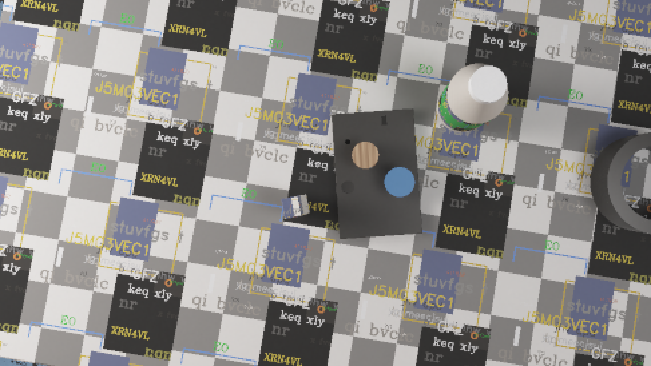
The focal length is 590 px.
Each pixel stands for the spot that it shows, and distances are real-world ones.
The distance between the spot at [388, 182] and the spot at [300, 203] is 94 mm.
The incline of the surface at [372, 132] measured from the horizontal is 0°.
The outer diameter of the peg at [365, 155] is 27 mm.
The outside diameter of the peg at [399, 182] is 31 mm.
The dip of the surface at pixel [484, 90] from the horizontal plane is 1°.
